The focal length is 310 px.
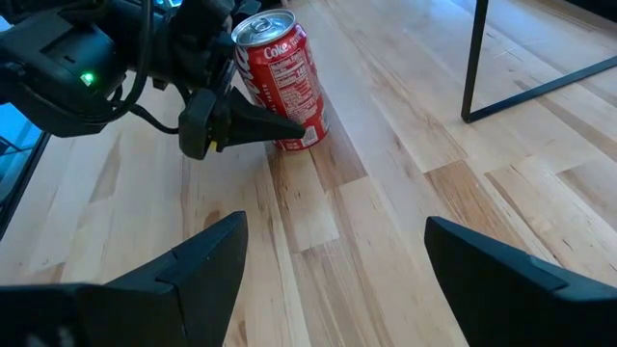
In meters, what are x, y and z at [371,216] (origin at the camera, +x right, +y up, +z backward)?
(0.050, -0.035, -0.263)

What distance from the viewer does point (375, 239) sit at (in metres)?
0.249

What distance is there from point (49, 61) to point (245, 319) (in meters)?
0.226

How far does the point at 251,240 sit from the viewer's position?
0.904 ft

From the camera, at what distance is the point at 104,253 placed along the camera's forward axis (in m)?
0.304

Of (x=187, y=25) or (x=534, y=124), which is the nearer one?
(x=187, y=25)

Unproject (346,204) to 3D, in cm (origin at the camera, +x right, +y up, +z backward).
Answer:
(3.0, -2.7, -27.6)

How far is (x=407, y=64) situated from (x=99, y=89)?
1.055ft

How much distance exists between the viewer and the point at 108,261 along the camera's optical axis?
0.297 metres

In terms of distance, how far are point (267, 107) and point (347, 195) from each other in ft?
0.351

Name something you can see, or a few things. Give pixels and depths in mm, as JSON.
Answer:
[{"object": "can", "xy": [281, 79], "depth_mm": 262}]

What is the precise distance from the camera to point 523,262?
0.071 metres

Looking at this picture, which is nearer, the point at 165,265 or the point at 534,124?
the point at 165,265

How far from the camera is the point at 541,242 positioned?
219mm

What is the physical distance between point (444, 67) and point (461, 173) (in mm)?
156

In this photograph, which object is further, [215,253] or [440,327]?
[440,327]

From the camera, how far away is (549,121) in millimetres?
281

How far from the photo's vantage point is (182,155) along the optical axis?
1.213 ft
